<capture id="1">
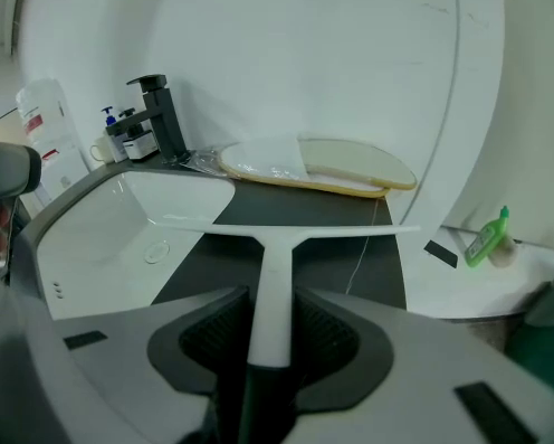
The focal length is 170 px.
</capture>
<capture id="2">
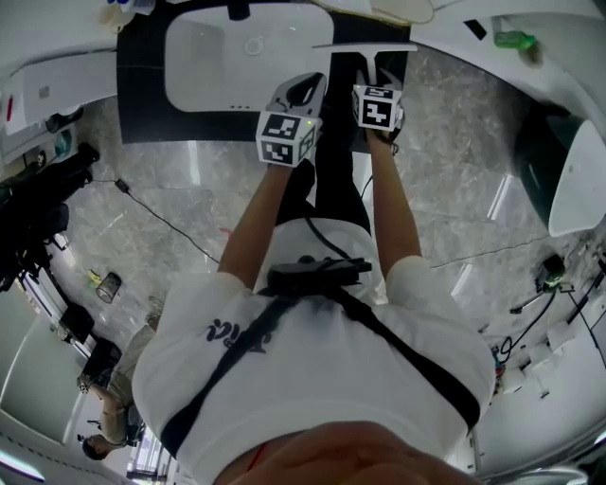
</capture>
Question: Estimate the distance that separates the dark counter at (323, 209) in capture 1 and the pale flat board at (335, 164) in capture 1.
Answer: 66 mm.

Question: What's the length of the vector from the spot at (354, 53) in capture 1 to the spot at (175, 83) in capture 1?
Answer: 342 mm.

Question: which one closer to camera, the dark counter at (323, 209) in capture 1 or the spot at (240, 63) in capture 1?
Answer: The dark counter at (323, 209) in capture 1.

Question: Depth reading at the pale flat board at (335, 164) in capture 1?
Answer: 194 mm.

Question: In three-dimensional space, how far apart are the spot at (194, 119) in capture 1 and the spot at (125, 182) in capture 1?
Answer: 265 mm.

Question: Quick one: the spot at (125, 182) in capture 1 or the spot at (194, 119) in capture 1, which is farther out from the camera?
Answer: The spot at (125, 182) in capture 1.

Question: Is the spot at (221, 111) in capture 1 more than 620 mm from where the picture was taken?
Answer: No.

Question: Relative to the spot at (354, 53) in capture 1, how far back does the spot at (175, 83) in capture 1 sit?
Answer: 92 mm.

